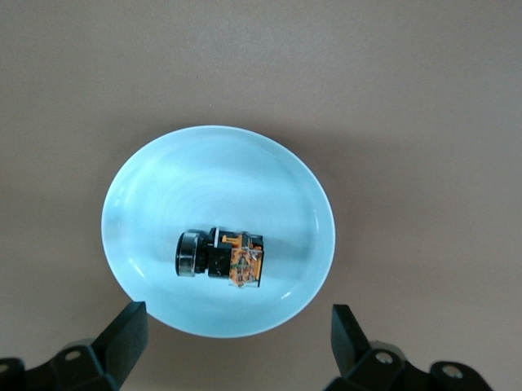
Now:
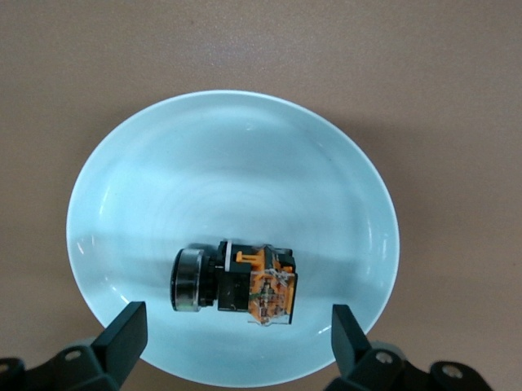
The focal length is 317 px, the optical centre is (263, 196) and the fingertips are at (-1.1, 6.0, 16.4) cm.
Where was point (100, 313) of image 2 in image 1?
[121, 279]
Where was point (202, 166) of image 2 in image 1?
[200, 174]
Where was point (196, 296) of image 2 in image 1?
[193, 266]
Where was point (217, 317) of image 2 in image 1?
[207, 281]
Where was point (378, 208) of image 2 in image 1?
[321, 207]
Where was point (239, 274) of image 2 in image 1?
[223, 250]
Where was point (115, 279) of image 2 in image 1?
[134, 253]
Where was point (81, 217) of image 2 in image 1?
[113, 208]
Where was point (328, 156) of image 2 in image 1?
[287, 170]
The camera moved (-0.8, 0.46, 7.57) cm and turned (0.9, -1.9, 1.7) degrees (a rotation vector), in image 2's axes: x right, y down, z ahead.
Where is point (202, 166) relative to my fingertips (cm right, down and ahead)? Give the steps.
In image 1: (200, 174)
Lens distortion: small
Without the rotation = (200, 174) rotated by (-0.9, 1.9, -1.7) degrees = (210, 181)
Shift in y = 181 - 166 = 15 px
Pixels from centre = 181 - 196 = -15 px
Depth = (focal length × move down - pixels from centre × move ahead) / shift = (317 × 0.46 - (-15) × 7.57) / 15 = (145.82 - (-113.55)) / 15 = 259.37 / 15 = 17.3 cm
Right of the camera = (x - centre x) × depth / focal length = (202 - 263) × 17.3 / 317 = -3.3 cm
Down from the camera = (y - centre y) × depth / focal length = (166 - 196) × 17.3 / 317 = -1.6 cm
From the fingertips = (right, down, depth) - fingertips = (-3.3, -1.6, 17.3) - (-1.1, 6.0, 16.4) = (-2.2, -7.6, 0.9) cm
Would the fingertips close on that exact spot? no
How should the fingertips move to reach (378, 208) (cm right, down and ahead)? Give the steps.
In image 1: (321, 207)
Lens distortion: small
Without the rotation = (321, 207) rotated by (-0.9, 1.9, -1.7) degrees = (332, 210)
Shift in x = 332 - 378 = -46 px
Pixels from centre = 332 - 263 = 69 px
Depth = (focal length × move right - pixels from centre × move ahead) / shift = (317 × (-0.8) - 69 × 7.57) / (-46) = (-253.6 - 522.33) / (-46) = -775.93 / (-46) = 16.9 cm
Right of the camera = (x - centre x) × depth / focal length = (378 - 263) × 16.9 / 317 = 6.1 cm
Down from the camera = (y - centre y) × depth / focal length = (208 - 196) × 16.9 / 317 = 0.6 cm
From the fingertips = (right, down, depth) - fingertips = (6.1, 0.6, 16.9) - (-1.1, 6.0, 16.4) = (7.2, -5.4, 0.5) cm
Would the fingertips close on that exact spot? no
